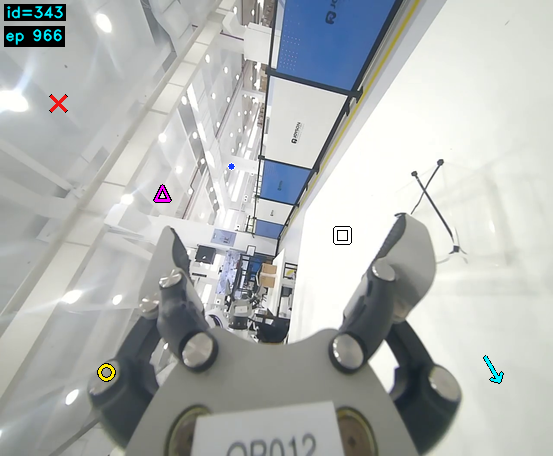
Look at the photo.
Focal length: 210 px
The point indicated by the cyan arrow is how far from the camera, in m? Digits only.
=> 0.14
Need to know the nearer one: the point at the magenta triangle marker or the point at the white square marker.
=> point at the white square marker
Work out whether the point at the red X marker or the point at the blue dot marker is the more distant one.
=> point at the blue dot marker
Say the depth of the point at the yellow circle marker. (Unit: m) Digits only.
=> 0.06
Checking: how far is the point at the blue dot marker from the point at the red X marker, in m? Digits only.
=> 3.30
